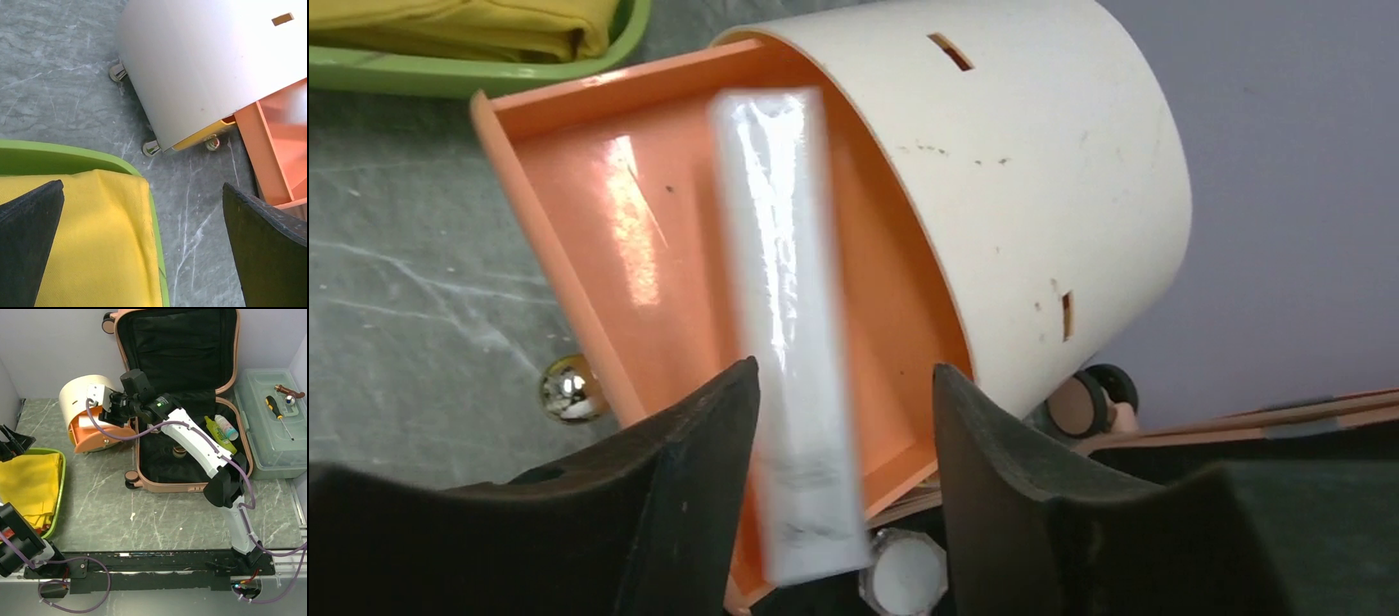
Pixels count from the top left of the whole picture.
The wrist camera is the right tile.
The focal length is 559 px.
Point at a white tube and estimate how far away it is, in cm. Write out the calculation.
Location: (777, 295)
Opposite edges: (763, 90), (817, 578)
Size in the image = √((817 − 763)² + (578 − 90)²) = 491 px
True size ≈ 18.1 cm
Distance from the camera = focal length × true size / size in the image = 559 × 18.1 / 491 = 20.6 cm
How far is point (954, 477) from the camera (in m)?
0.111
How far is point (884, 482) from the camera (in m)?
0.238
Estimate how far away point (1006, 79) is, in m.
0.217
